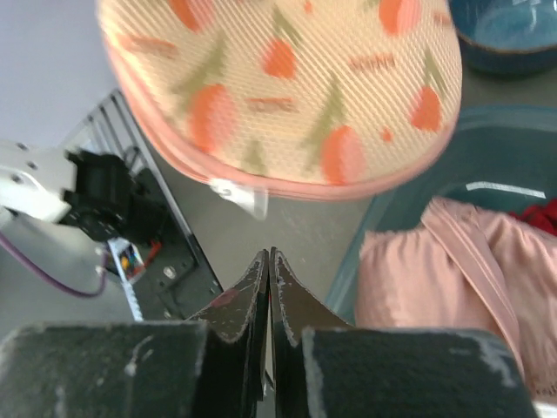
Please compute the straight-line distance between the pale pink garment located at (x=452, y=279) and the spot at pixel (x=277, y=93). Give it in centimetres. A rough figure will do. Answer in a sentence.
Measured in 3D, the distance from the pale pink garment located at (x=452, y=279) to the spot at pixel (x=277, y=93) is 16 cm.
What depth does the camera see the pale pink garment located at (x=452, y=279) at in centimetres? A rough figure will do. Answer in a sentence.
The distance from the camera to the pale pink garment located at (x=452, y=279) is 21 cm.
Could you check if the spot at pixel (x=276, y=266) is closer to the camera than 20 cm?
yes
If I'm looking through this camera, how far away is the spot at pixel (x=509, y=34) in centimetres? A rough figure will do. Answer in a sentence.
The z-distance from the camera to the spot at pixel (x=509, y=34) is 35 cm.
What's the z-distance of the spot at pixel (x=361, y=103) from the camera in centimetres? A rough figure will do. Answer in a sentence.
The z-distance from the camera to the spot at pixel (x=361, y=103) is 16 cm.
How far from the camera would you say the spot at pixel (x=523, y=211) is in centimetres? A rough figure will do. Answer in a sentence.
The image puts the spot at pixel (x=523, y=211) at a depth of 30 cm.
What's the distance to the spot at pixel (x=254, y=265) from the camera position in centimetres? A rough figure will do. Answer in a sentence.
In this image, the depth of the spot at pixel (x=254, y=265) is roughly 12 cm.
